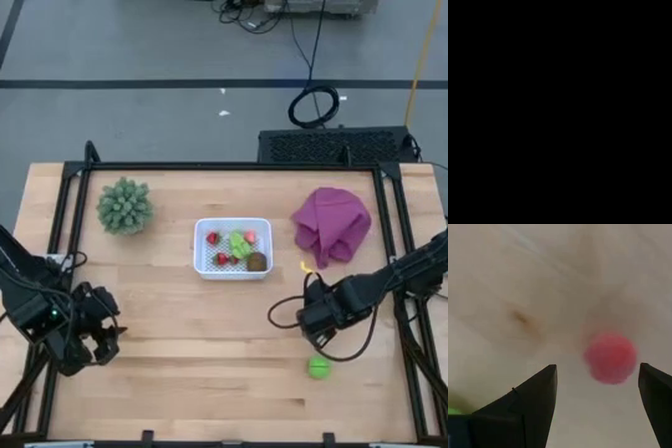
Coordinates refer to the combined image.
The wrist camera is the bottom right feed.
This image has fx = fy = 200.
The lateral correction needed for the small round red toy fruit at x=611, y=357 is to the right.
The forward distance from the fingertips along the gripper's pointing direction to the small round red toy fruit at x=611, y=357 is 3.2 centimetres.
